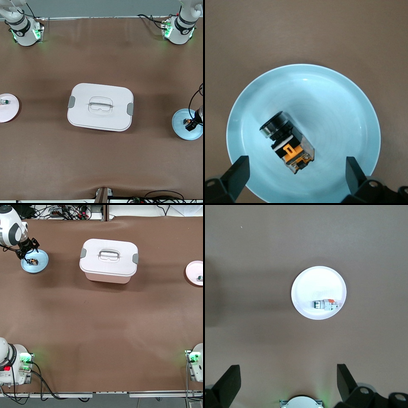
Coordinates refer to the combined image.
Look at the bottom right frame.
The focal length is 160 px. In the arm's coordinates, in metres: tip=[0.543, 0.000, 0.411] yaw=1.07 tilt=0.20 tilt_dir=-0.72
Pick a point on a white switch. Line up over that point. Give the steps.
White switch: pixel (324, 305)
Going straight down, the gripper lands at: (300, 287)
Gap right in the picture ≈ 0.082 m
Gap up in the picture ≈ -0.054 m
Picture right, in the arm's axes = (cos(yaw), sin(yaw)) = (cos(1.07), sin(1.07)) = (0.480, 0.877)
Picture up, in the arm's axes = (-sin(yaw), cos(yaw)) = (-0.877, 0.480)
Move = gap right × picture right + gap up × picture up = 0.082 × (0.480, 0.877) + (-0.054) × (-0.877, 0.480) = (0.087, 0.046) m
Target = tip + move = (0.543, 0.000) + (0.087, 0.046) = (0.630, 0.046) m
Distance to move = √(0.087² + 0.046²) = 0.098 m
Lined up before the move (within 0.02 m)? 0.098 ≥ 0.02, so no
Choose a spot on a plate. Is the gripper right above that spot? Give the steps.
Plate: pixel (309, 283)
Going straight down, the gripper lands at: (300, 287)
Gap right in the picture ≈ 0.030 m
Gap up in the picture ≈ 0.015 m
Picture right, in the arm's axes = (cos(yaw), sin(yaw)) = (cos(1.07), sin(1.07)) = (0.480, 0.877)
Picture up, in the arm's axes = (-sin(yaw), cos(yaw)) = (-0.877, 0.480)
Move = gap right × picture right + gap up × picture up = 0.030 × (0.480, 0.877) + 0.015 × (-0.877, 0.480) = (0.001, 0.034) m
Target = tip + move = (0.543, 0.000) + (0.001, 0.034) = (0.544, 0.034) m
Distance to move = √(0.001² + 0.034²) = 0.034 m
Lined up (within 0.02 m)? 0.034 ≥ 0.02, so no
